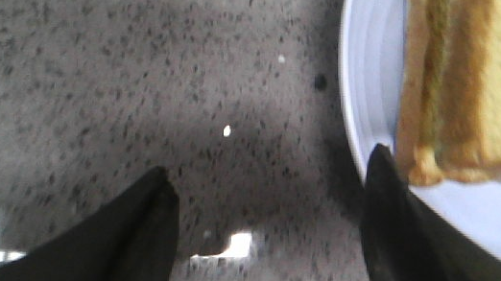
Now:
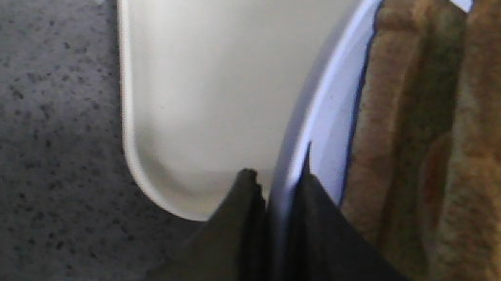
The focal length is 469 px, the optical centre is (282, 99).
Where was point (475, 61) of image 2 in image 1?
moved
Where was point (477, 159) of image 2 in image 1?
moved
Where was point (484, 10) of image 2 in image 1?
moved
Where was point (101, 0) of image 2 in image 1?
out of view
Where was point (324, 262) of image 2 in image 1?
on the gripper
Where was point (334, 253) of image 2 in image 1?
on the gripper
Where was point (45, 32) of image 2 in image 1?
out of view
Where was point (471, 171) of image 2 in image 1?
moved
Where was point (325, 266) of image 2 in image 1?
on the gripper
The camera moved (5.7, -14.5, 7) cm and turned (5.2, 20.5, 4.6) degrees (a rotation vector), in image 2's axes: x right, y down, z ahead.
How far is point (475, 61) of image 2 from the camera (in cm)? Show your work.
Match in image 1: it moved, so can't triangulate
Depth ≈ 14.0 cm
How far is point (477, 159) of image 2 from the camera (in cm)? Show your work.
Match in image 1: it moved, so can't triangulate
Depth ≈ 12.8 cm
